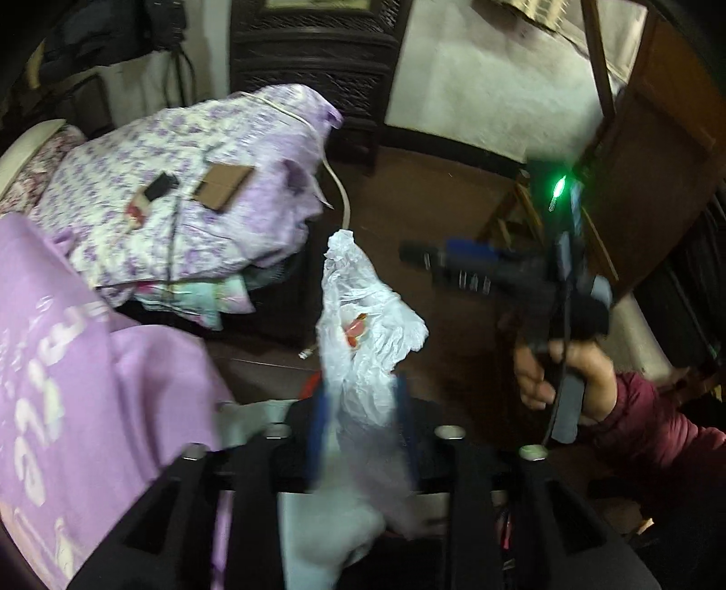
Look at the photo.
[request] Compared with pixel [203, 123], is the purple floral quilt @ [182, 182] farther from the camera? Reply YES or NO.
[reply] NO
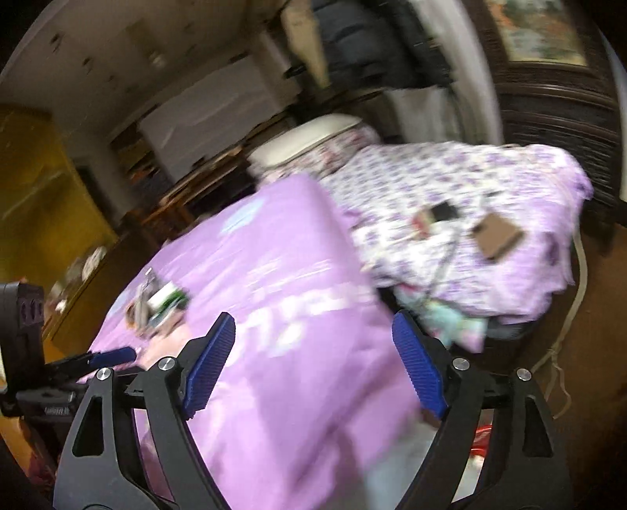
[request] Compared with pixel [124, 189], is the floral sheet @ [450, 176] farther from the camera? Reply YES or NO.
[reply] NO
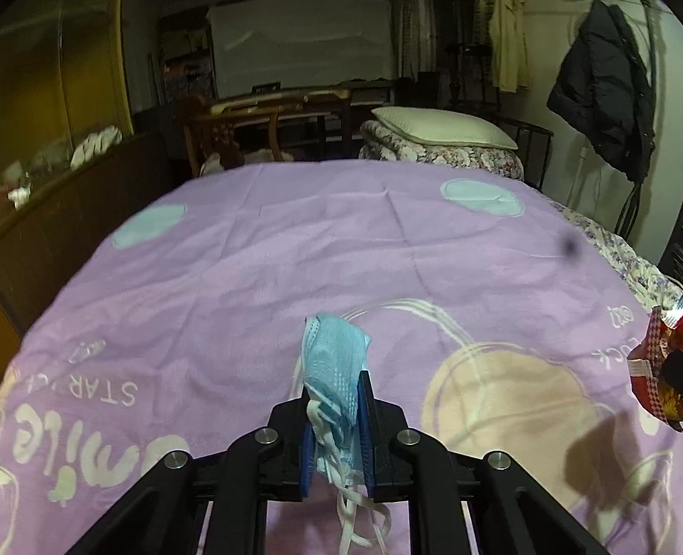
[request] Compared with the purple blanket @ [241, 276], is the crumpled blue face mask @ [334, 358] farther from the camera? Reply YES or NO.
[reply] NO
